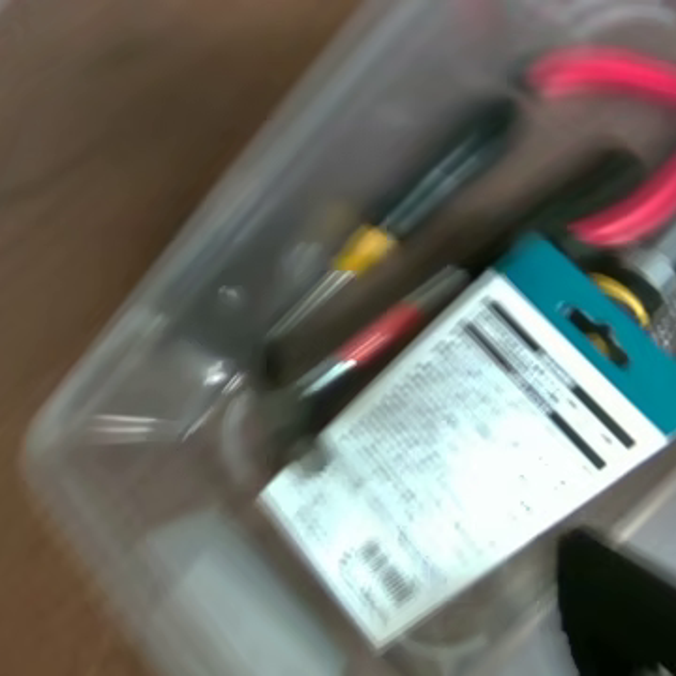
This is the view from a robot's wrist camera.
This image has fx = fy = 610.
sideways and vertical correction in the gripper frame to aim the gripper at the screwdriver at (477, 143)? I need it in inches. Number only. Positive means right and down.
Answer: (3.6, -1.2)
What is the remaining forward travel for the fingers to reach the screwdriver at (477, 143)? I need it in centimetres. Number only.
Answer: 20.8
